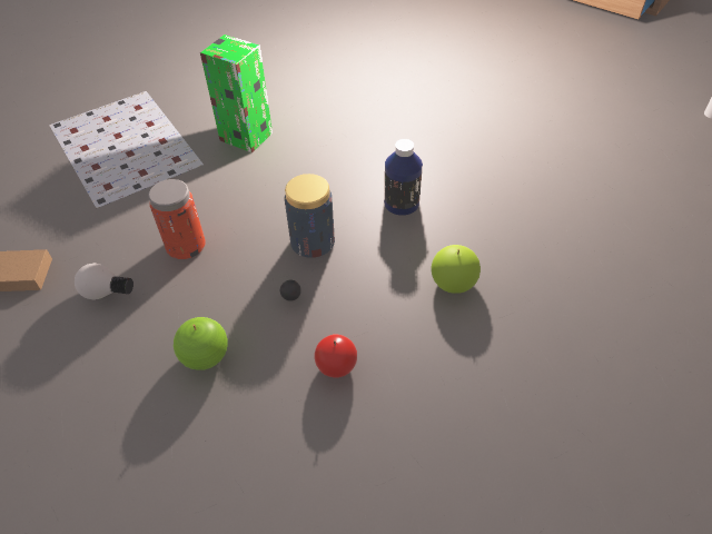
I need the depth offset of the box located at (237, 91) relative to the ball located at (290, 290), please. [inches] Just the number.
6.3
What's the z-distance of the bulb located at (100, 282) from the camera? [inches] Just the number.
37.8
The point at (188, 253) and the point at (577, 501): which is further from the camera?
point at (188, 253)
